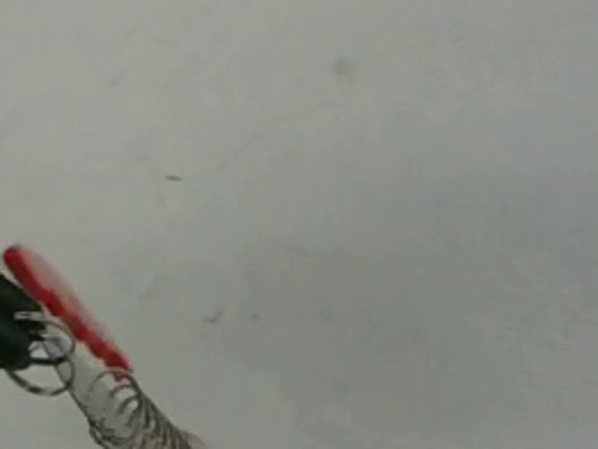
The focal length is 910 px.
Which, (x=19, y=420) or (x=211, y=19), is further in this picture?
(x=211, y=19)

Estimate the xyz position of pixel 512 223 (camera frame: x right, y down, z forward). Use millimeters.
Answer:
(95, -2, 435)

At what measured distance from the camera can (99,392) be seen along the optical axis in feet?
0.80

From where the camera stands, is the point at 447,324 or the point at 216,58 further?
the point at 216,58

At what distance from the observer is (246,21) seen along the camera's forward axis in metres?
0.58

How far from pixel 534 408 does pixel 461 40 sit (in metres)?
0.20

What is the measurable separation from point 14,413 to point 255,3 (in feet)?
0.97

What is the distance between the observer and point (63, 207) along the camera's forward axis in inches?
22.95

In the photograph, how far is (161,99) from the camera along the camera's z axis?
0.58 metres

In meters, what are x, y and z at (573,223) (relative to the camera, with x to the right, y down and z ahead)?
(0.118, -0.002, 0.422)

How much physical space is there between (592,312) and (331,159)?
156mm

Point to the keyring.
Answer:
(143, 424)

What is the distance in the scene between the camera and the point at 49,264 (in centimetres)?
56.5

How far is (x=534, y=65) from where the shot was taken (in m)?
0.47

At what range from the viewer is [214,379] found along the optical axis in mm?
472

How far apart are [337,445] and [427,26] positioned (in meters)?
0.23

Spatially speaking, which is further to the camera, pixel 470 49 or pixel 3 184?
pixel 3 184

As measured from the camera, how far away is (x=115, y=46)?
63.1cm
